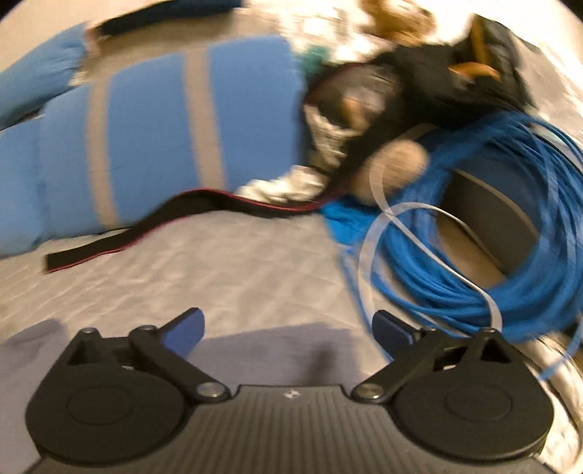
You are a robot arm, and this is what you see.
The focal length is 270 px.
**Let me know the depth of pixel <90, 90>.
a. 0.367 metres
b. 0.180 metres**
a.

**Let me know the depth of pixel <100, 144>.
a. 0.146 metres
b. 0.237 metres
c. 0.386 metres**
c.

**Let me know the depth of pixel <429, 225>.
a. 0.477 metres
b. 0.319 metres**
b.

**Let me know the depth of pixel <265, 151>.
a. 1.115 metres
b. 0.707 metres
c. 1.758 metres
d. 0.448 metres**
d.

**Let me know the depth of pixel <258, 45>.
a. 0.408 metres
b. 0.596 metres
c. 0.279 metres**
a.

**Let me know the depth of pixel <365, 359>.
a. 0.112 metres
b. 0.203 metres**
b.

